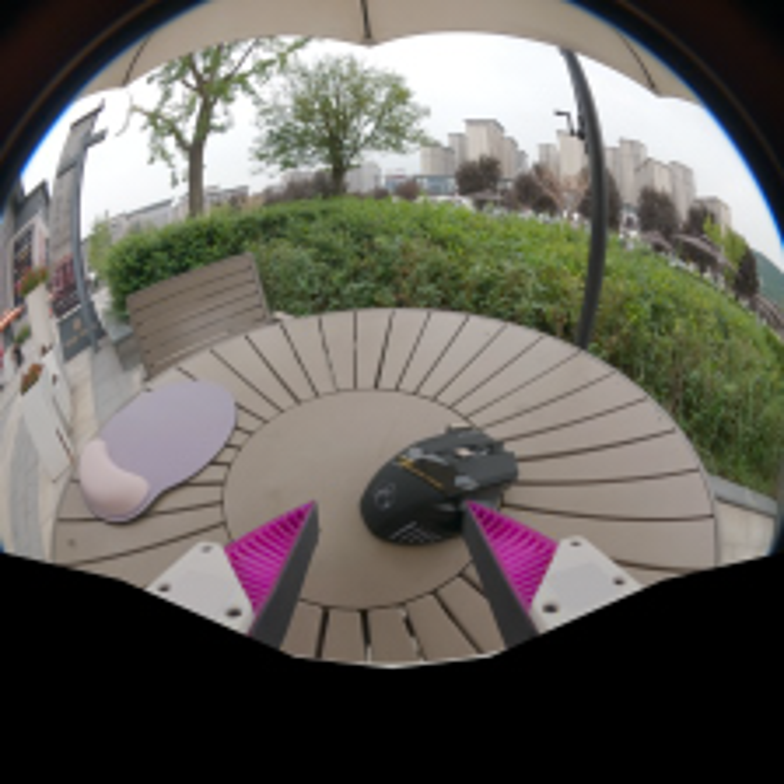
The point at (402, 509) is 0.030 metres above the work surface.
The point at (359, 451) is 0.000 metres above the work surface.
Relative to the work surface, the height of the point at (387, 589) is 0.000 metres.
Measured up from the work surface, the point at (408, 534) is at 0.015 metres.
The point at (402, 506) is 0.032 metres above the work surface.
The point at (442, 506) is 0.034 metres above the work surface.
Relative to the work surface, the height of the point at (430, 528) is 0.020 metres.
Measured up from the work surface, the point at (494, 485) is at 0.026 metres.
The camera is 0.204 metres above the work surface.
